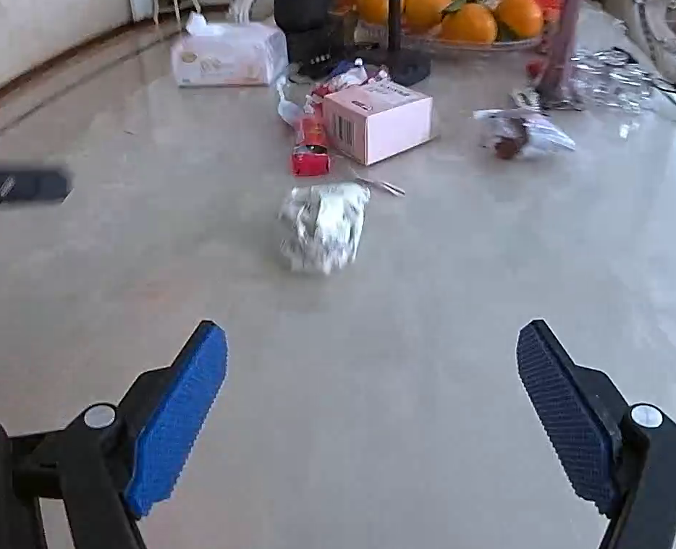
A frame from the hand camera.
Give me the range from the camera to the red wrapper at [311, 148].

That's 0.354 m.

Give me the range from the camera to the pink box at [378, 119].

That's 0.338 m.

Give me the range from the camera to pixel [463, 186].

That's 0.335 m.

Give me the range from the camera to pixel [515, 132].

That's 0.337 m.

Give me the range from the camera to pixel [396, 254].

That's 0.284 m.

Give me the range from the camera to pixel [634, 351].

That's 0.210 m.

